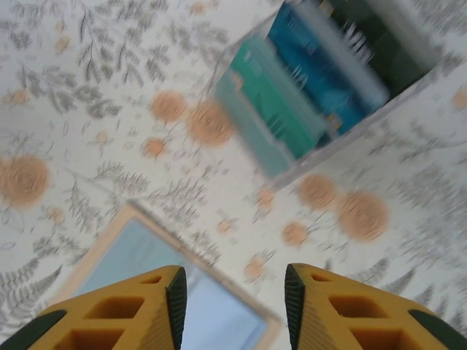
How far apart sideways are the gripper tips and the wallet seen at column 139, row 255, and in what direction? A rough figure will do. Left by 0.08 meters.
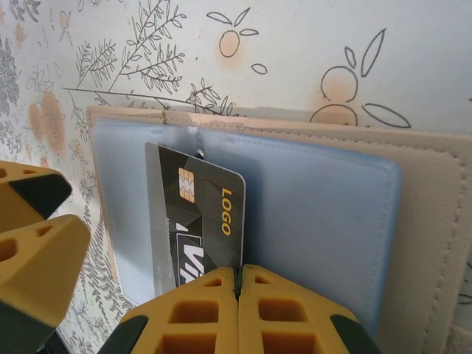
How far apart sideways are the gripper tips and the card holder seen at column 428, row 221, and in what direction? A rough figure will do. Right by 0.04 meters.
